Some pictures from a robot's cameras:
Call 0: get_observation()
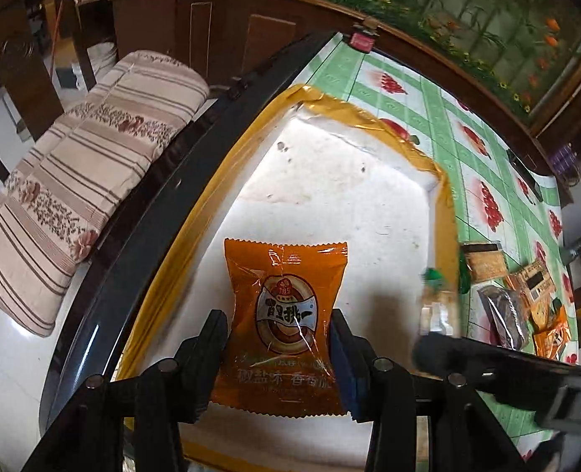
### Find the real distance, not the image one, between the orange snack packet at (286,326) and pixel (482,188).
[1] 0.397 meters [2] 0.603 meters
1

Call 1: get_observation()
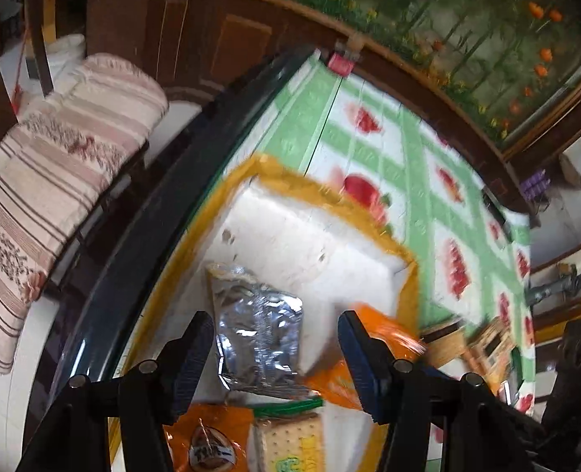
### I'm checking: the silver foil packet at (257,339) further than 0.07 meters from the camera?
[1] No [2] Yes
2

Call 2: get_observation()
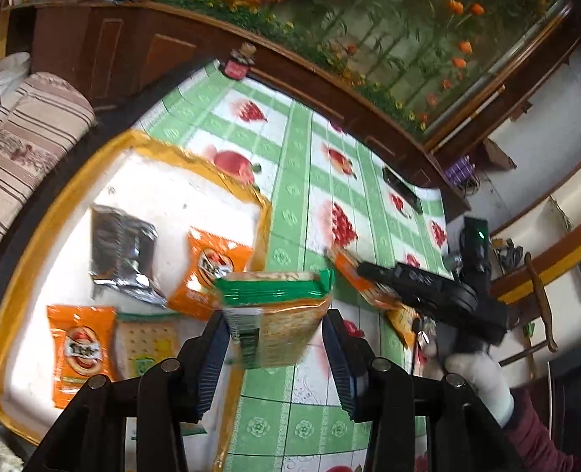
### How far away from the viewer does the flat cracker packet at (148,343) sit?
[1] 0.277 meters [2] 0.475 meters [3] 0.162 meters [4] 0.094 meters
3

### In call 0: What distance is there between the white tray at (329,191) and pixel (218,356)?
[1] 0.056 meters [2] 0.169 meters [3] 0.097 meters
2

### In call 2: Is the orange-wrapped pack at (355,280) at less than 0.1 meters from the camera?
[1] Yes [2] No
2

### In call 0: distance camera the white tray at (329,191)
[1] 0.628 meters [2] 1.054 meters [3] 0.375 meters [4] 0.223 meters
4

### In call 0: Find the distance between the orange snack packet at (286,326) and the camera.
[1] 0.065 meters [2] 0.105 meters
2

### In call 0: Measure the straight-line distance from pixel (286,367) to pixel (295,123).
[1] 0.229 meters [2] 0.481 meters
1

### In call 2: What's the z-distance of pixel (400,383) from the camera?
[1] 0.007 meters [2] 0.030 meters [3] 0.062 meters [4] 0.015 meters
3

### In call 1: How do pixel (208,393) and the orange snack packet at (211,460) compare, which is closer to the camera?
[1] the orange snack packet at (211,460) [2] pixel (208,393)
1

